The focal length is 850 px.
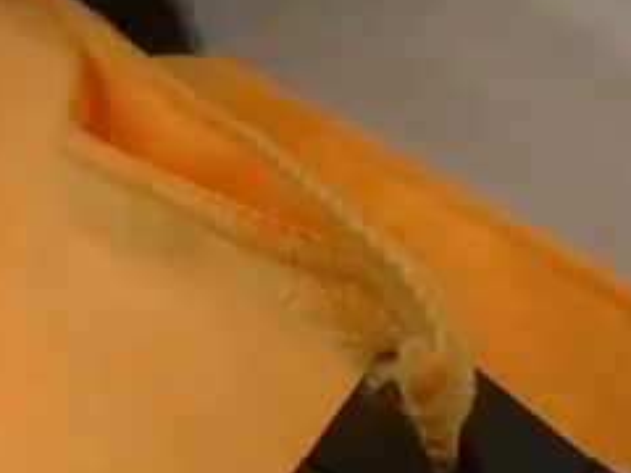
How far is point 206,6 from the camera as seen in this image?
240mm

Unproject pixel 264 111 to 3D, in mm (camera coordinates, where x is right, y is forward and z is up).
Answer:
(-12, 214, 31)

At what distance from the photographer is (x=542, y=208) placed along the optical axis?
18.5cm

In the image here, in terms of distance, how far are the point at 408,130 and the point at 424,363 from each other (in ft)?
0.36

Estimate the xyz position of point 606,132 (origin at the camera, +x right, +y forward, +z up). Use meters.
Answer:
(0.064, 0.185, 0.023)

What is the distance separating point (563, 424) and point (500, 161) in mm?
61

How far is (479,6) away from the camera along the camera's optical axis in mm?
207

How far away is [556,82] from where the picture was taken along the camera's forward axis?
0.19 m

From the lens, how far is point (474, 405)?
0.288 ft

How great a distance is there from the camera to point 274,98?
215 millimetres

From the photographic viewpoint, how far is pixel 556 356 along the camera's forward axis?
0.17 meters

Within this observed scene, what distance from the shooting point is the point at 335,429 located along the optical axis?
3.26 inches

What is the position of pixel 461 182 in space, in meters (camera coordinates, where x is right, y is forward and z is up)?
(0.034, 0.194, 0.012)

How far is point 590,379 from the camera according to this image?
0.17 meters
